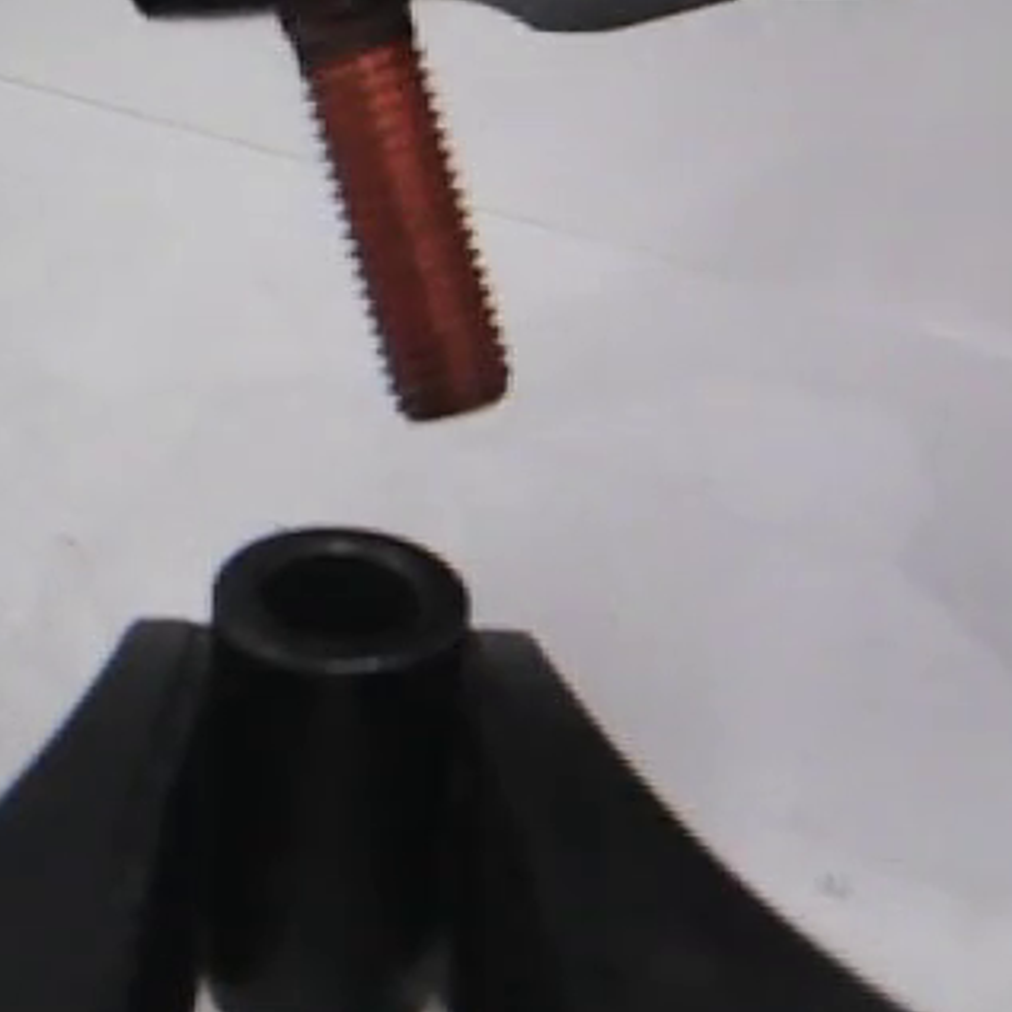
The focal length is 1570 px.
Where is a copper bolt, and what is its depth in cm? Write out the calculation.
Pixel: (381, 129)
Edge pixels: (360, 50), (460, 413)
Size in pixels = √((460 − 360)² + (413 − 50)²) = 377 px
True size ≈ 2.5 cm
Distance = focal length × true size ÷ size in pixels = 1570 × 2.5 ÷ 377 = 10.4 cm
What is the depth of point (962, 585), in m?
0.500
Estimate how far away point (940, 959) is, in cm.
36.0
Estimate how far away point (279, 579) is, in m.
0.112
